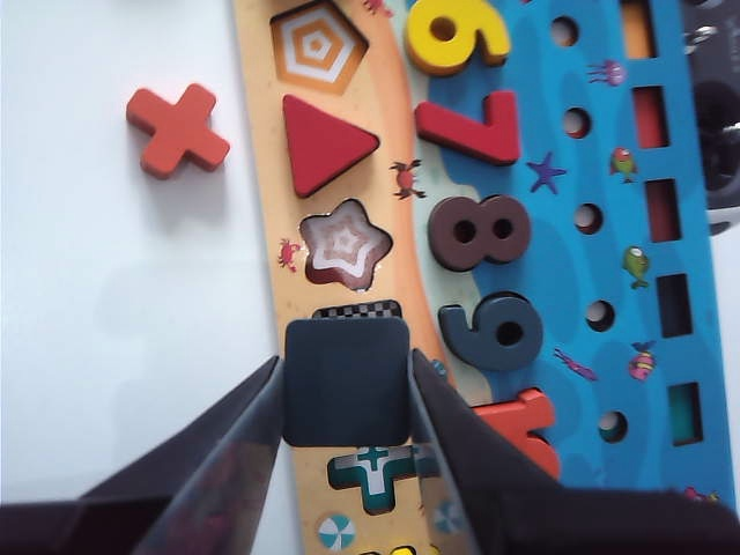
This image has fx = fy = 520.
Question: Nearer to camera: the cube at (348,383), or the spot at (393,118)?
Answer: The cube at (348,383).

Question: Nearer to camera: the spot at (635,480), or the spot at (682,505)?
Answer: The spot at (682,505).

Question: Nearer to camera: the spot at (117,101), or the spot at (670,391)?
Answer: The spot at (117,101).

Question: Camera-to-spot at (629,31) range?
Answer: 22 centimetres.

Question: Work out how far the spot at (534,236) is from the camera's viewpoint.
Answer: 21 centimetres.

